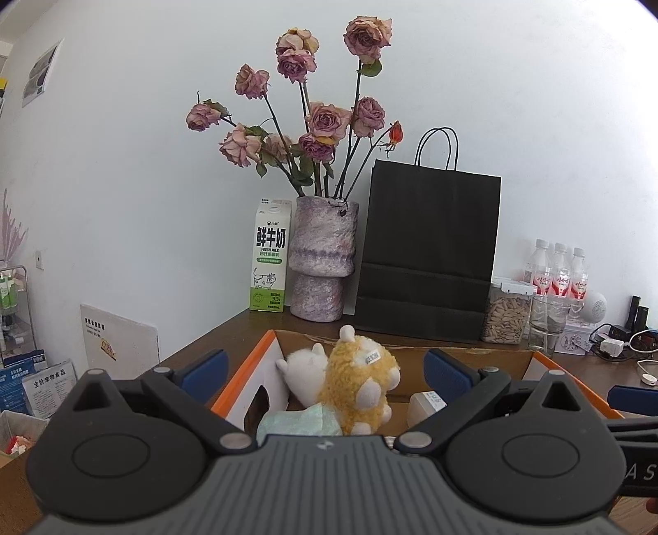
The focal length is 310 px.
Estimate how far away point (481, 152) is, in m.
0.603
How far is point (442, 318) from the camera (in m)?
0.555
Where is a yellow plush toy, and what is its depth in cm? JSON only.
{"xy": [362, 370], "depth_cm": 21.8}
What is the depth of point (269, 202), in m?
0.637
